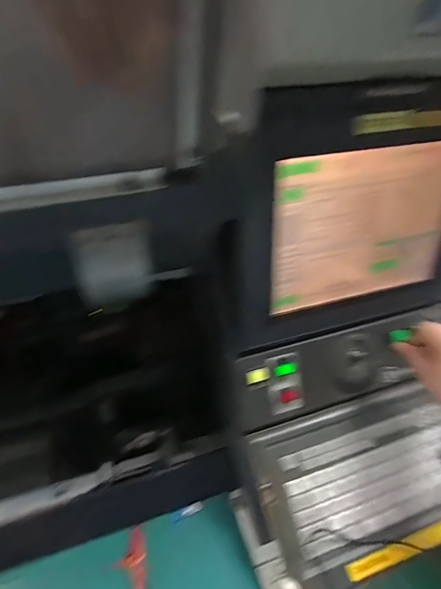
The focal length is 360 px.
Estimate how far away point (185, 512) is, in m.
0.537
